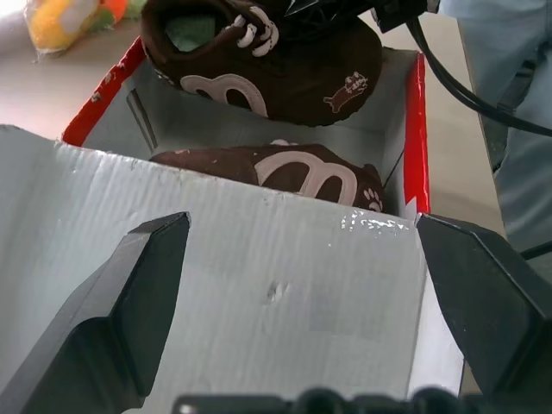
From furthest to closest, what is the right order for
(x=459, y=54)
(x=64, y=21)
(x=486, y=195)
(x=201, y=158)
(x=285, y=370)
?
(x=459, y=54) > (x=64, y=21) > (x=486, y=195) > (x=201, y=158) > (x=285, y=370)

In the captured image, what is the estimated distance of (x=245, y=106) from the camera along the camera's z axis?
0.243 metres

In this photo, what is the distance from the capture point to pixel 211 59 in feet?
0.696

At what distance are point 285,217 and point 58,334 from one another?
0.112 meters

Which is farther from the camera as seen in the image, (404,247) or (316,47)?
(316,47)

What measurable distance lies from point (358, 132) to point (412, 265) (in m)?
0.172

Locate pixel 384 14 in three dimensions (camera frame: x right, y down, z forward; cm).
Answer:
(6.7, -12.1, 20.9)

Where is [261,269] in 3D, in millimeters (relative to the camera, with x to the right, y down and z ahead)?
(-6, 27, 153)

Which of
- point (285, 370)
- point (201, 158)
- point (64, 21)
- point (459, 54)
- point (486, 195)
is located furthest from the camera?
point (459, 54)

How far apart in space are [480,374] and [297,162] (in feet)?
0.493

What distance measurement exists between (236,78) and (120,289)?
0.189 metres

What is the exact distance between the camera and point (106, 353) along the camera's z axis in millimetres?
62

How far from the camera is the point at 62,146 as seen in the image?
17.6 cm

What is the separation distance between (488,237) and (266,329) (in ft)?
0.322

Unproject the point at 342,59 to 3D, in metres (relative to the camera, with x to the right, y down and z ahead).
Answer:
(0.044, -0.098, 0.223)

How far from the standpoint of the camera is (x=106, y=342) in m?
0.061

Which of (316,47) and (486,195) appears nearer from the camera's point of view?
(316,47)

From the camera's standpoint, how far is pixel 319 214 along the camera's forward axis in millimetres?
158

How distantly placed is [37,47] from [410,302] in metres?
0.446

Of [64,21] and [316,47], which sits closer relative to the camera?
[316,47]

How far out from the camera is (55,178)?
0.172 m

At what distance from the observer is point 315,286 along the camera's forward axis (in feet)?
0.489

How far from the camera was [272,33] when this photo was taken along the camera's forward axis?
0.210m
